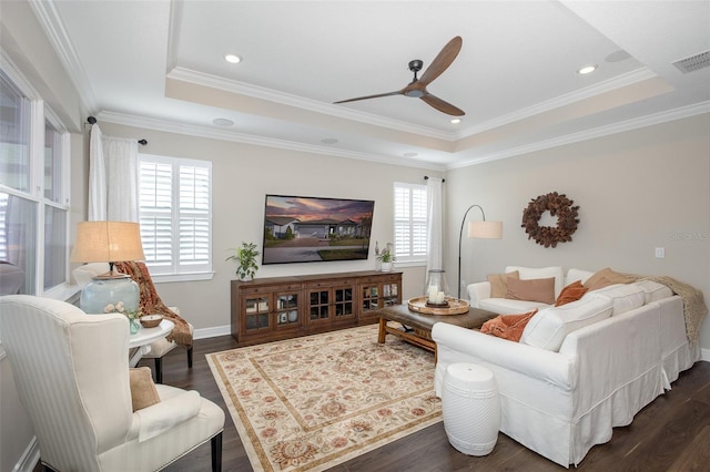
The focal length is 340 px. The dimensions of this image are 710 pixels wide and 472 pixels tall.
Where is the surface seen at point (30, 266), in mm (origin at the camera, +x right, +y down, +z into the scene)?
(-2312, 217, 2455)

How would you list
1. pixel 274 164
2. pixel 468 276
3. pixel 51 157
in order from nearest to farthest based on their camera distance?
pixel 51 157 → pixel 274 164 → pixel 468 276

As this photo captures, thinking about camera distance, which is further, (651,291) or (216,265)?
(216,265)

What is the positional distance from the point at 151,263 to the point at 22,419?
246 centimetres

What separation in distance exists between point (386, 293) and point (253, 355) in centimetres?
240

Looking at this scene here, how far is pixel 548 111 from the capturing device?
4434 mm

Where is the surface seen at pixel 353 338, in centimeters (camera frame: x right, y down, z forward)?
(-2, 137, 460)

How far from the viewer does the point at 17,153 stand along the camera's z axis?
2309 millimetres

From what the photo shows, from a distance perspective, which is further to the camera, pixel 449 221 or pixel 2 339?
pixel 449 221

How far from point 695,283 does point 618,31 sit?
10.1 feet

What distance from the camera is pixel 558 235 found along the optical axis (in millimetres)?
4934

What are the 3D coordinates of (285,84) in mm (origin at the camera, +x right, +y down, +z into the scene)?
(-778, -1700, 3869)

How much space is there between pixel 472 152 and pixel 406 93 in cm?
315

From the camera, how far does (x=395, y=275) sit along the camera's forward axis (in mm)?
5672

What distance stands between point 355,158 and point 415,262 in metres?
2.26

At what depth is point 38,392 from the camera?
1495mm

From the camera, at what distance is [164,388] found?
207cm

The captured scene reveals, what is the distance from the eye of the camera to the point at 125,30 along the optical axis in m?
2.41

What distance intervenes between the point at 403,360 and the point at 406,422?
3.96 feet

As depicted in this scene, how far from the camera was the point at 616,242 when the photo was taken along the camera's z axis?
445cm

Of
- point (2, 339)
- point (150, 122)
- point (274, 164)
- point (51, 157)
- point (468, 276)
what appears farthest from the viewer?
point (468, 276)

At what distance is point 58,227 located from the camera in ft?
10.8
